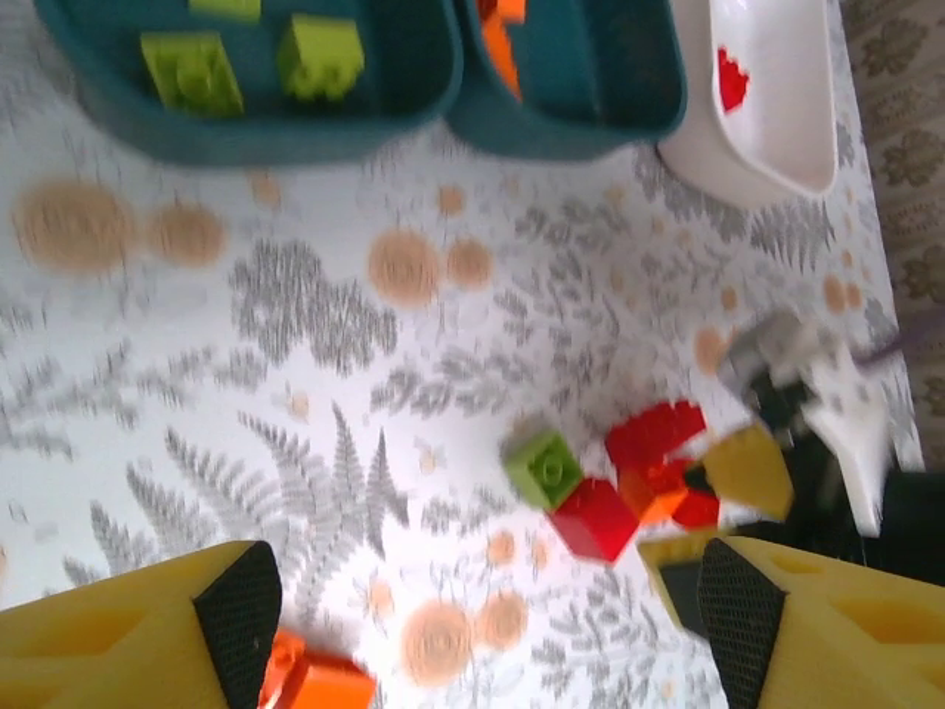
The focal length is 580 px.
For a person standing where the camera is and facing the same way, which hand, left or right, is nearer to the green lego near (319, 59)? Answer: left
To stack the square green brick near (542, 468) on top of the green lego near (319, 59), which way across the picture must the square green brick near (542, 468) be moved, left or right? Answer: left
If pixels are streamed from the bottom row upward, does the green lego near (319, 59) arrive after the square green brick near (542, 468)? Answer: yes
